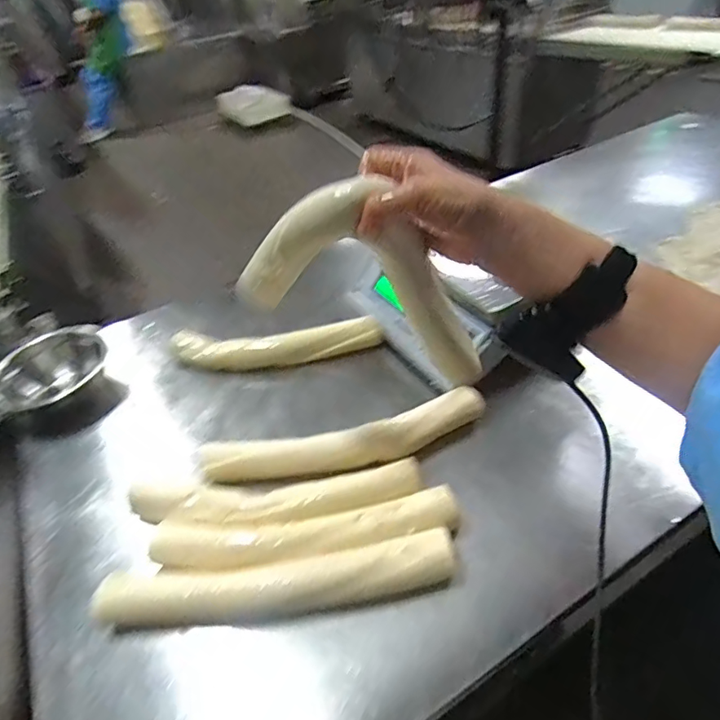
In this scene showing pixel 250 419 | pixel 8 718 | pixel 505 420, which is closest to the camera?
pixel 8 718

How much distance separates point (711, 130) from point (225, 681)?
1.60 m

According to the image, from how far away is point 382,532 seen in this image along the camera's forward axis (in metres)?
0.51

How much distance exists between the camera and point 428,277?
16.58 inches

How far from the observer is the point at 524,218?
0.34 m

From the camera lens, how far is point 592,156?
1.24 metres

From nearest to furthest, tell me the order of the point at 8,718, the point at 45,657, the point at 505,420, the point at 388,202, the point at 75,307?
the point at 388,202 → the point at 8,718 → the point at 45,657 → the point at 505,420 → the point at 75,307

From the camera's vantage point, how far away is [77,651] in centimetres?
48.4

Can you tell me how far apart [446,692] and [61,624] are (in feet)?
1.27

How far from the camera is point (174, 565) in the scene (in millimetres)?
509

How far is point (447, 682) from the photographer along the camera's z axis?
17.29 inches

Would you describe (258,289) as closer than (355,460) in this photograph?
Yes

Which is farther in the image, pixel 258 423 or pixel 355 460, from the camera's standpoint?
pixel 258 423

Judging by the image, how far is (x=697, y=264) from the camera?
84.5 centimetres

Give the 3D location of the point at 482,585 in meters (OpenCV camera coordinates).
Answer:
(0.123, 0.227, 0.500)

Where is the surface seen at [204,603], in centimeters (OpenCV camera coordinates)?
(-15.1, 23.7, 48.2)

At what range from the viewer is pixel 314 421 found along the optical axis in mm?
658

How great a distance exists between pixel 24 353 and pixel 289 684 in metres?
0.59

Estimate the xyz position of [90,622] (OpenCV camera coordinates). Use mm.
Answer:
(-274, 266, 503)

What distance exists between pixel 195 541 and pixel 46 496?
0.24 metres

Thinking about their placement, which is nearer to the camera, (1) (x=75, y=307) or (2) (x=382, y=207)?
(2) (x=382, y=207)

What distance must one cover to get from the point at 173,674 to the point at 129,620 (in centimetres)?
6.7

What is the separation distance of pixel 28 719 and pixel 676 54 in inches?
116.72
